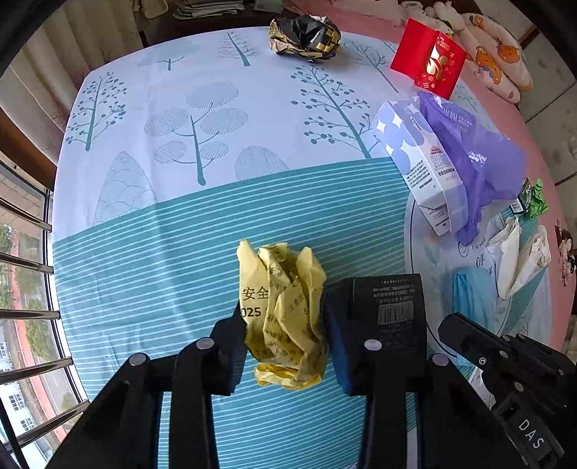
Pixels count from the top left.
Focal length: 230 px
Measured from the camera, the point at column 147, row 173 is 13.4 centimetres away.
Measured from the camera, the point at column 186, row 256 is 12.7 centimetres away.
Measured from the camera, the point at column 371, row 106 is 18.9 centimetres away.
Measured from the camera, the point at column 130, row 100 is 14.7 centimetres away.
